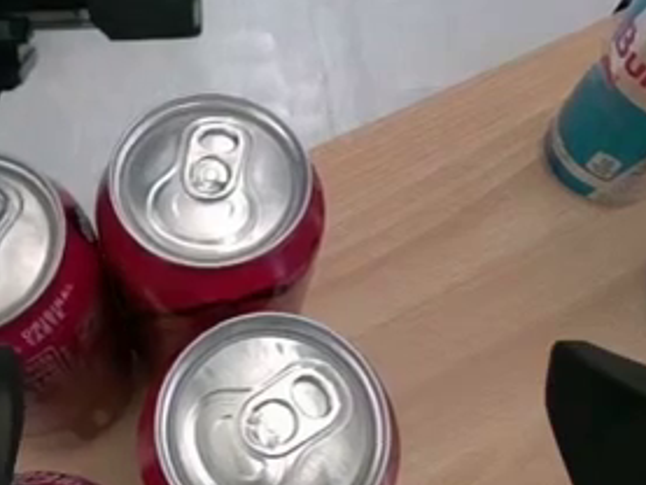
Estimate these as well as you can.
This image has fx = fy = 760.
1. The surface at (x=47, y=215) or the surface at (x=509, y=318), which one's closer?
the surface at (x=47, y=215)
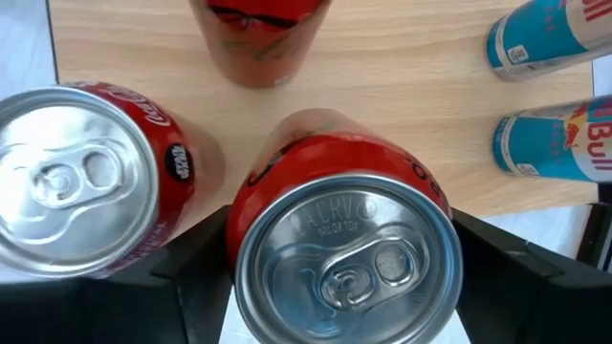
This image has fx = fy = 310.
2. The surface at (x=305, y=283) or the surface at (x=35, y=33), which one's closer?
the surface at (x=305, y=283)
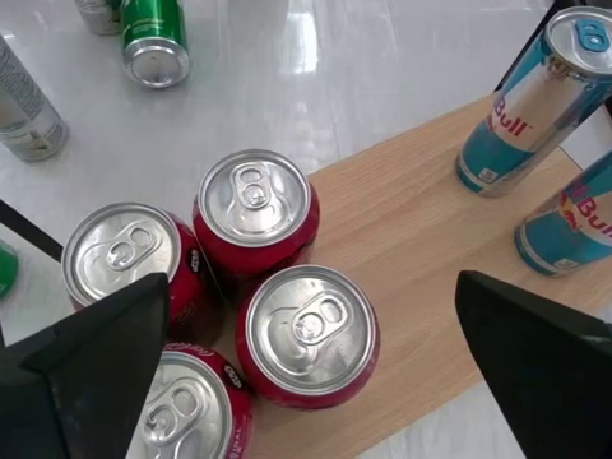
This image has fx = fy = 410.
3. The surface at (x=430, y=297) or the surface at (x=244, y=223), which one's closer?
the surface at (x=244, y=223)
